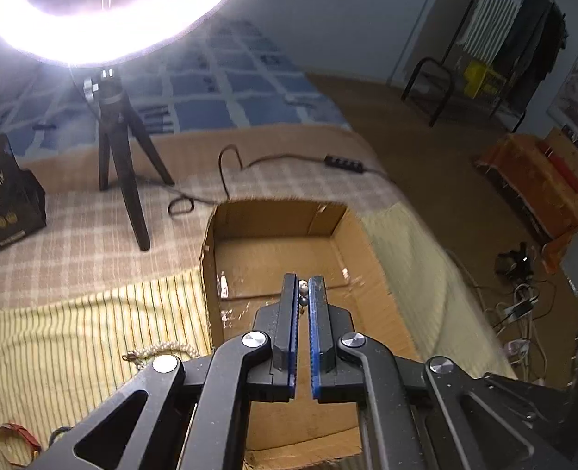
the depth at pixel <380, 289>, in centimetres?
28.5
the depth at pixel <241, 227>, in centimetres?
33.0
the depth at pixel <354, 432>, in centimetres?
22.3
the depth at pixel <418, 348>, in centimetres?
30.2
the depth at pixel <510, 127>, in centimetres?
220.1
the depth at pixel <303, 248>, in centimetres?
35.1
